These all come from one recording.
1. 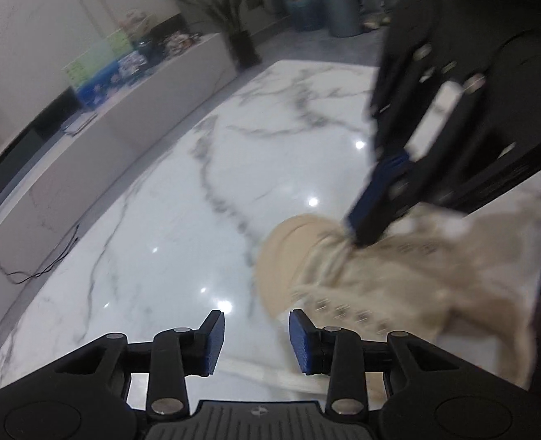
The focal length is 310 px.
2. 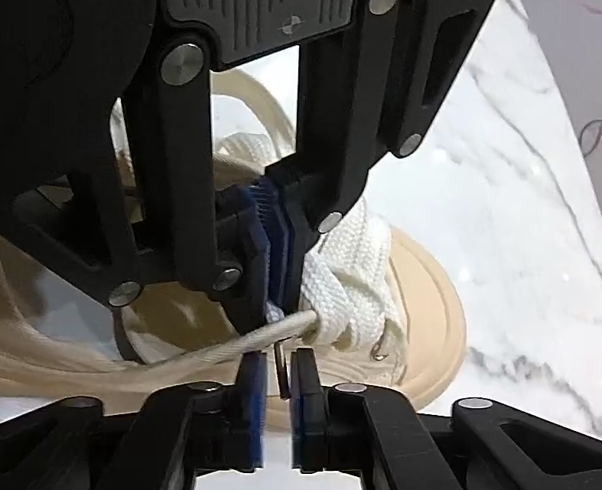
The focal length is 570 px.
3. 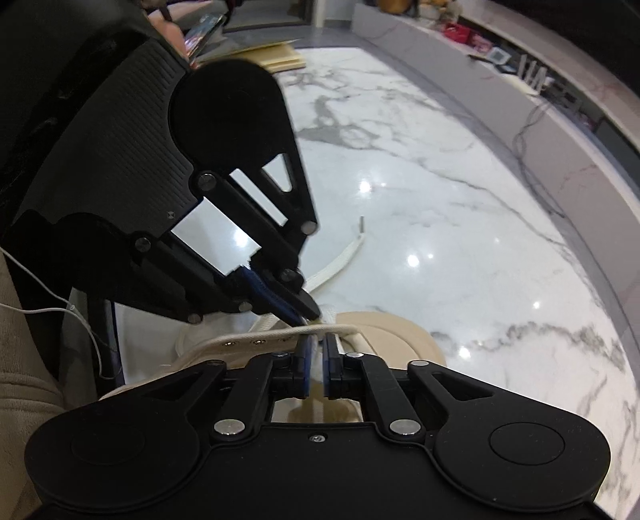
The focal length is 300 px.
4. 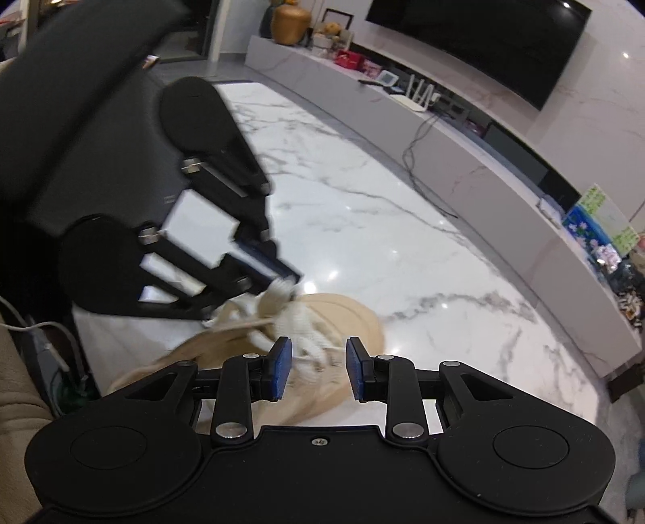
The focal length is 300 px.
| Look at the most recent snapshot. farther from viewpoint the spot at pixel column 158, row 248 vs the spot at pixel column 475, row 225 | The spot at pixel column 475, row 225 |
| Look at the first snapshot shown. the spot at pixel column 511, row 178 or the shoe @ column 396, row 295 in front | The spot at pixel column 511, row 178 |
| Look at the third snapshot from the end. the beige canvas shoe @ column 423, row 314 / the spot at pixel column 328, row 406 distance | 5 inches |
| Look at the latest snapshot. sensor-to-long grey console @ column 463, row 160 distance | 50 inches |
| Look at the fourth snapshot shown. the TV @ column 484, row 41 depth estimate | 39 inches |
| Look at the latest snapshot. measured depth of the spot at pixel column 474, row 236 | 53 inches |
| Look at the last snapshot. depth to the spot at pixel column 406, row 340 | 13 inches |
